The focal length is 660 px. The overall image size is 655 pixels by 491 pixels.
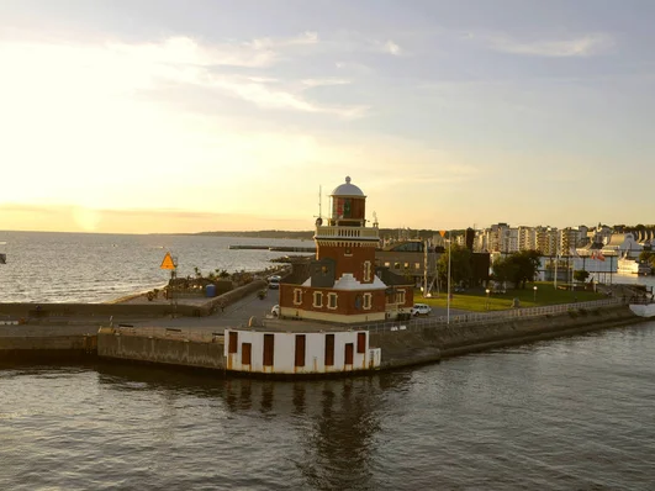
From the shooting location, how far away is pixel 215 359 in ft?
176

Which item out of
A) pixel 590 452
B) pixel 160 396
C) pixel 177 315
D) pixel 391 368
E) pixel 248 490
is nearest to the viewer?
pixel 248 490

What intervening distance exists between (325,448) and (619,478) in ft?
52.0

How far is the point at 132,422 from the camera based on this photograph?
41.3 m

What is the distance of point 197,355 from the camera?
54.4 m

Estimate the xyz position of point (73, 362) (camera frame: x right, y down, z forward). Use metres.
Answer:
(-22.20, 10.20, 57.62)

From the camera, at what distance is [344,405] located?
151 feet

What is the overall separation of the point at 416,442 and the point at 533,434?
7.66 meters

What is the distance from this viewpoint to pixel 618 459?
36737 millimetres

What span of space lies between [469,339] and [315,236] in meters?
20.2

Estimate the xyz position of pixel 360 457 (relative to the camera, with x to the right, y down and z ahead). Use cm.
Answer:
(186, 1178, 3651)

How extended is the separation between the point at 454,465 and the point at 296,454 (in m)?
8.68

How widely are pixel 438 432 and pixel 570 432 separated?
27.8 feet

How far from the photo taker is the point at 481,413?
44.9 metres

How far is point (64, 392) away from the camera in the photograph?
4770 cm

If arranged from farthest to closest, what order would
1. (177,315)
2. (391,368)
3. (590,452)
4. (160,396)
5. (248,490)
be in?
(177,315), (391,368), (160,396), (590,452), (248,490)

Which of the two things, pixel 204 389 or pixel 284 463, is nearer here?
pixel 284 463

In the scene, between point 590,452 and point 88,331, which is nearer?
point 590,452

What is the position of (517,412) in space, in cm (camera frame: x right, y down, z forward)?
(1318, 1160, 4534)

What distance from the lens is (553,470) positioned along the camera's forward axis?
1372 inches

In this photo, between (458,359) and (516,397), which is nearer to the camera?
(516,397)

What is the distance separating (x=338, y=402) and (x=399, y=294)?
2562cm

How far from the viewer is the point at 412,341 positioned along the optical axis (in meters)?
63.2
